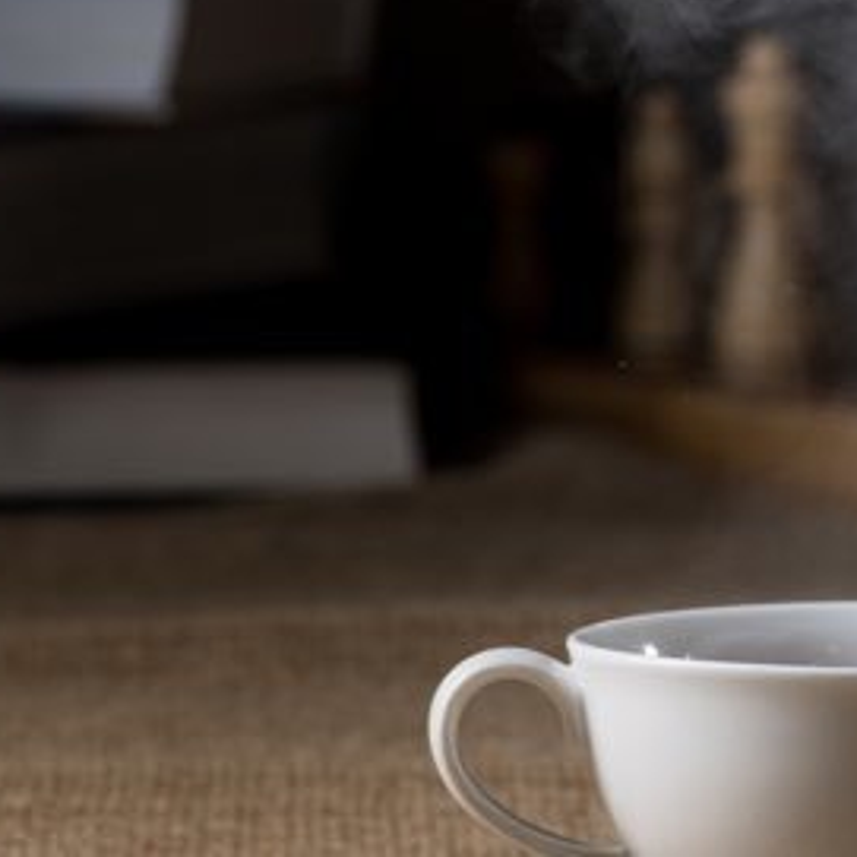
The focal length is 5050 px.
Figure out the length of the chess piece at (763, 222). Report lengths in m. A rough figure will do.
0.1

The chess piece at (763, 222) — depth (m)? A rough figure will do.
1.4

